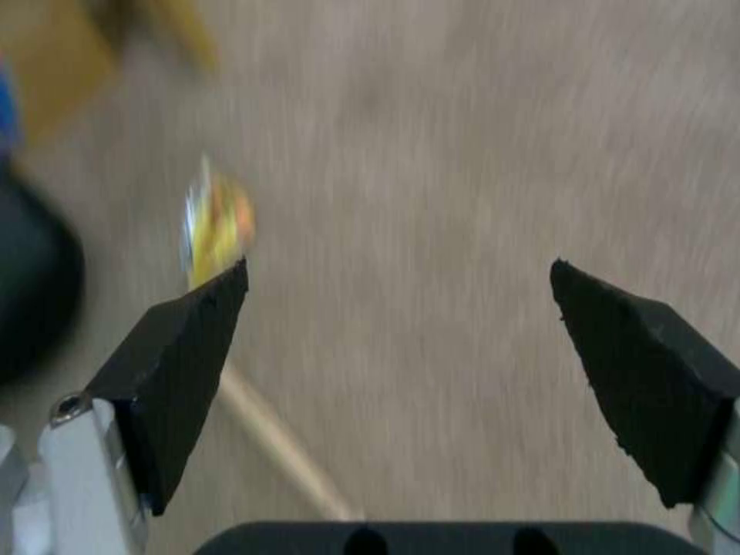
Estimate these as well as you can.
<question>Estimate the distance between the camera and point 312,218.</question>
<answer>It's roughly 45.7 cm from the lens.</answer>
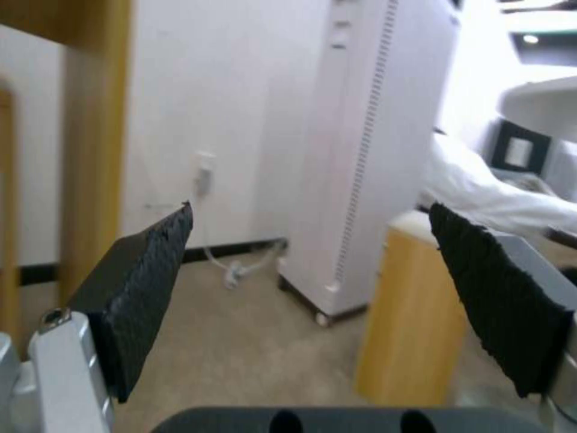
<question>Estimate the distance between the camera and point 393,150.</question>
<answer>It's roughly 111.3 cm from the lens.</answer>
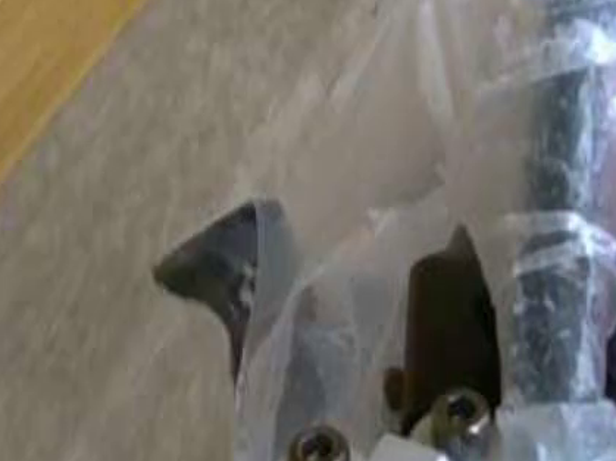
<question>Estimate the distance between the camera and point 546,460.</question>
<answer>It's roughly 9.0 cm from the lens.</answer>
